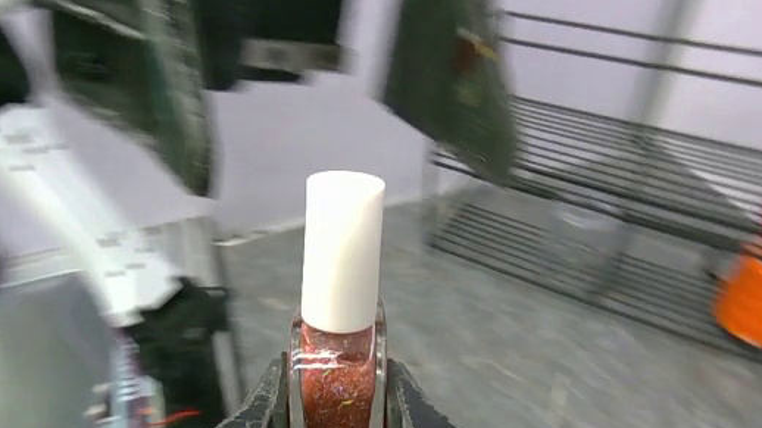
Looking at the bottle at <337, 337> and the white cap at <343, 200>, which would measure shorter in length if you took a ruler to it?
the white cap

can you tell me if the white cap at <343, 200> is down or up from the bottle at <337, 337> in the picture?
up

